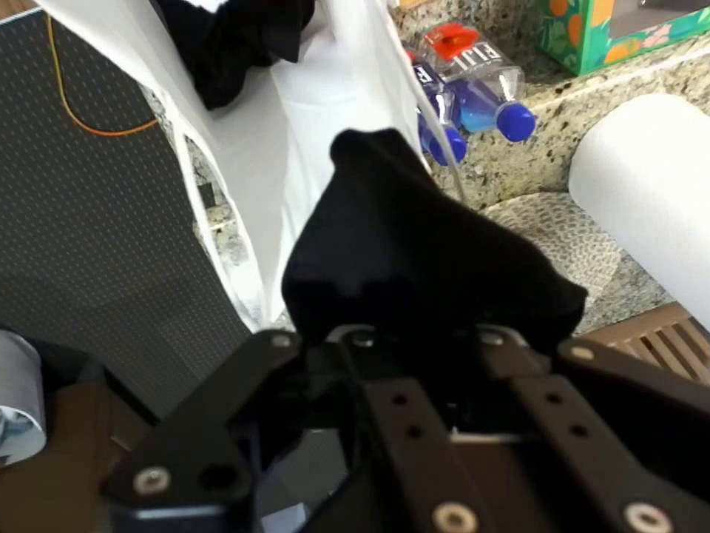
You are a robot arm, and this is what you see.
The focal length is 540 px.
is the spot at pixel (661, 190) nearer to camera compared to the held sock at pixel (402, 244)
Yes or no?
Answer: no
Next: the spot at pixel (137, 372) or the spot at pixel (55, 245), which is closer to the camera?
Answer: spot at pixel (55, 245)
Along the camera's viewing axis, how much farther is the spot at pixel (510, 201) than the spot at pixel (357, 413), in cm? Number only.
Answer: 52.8
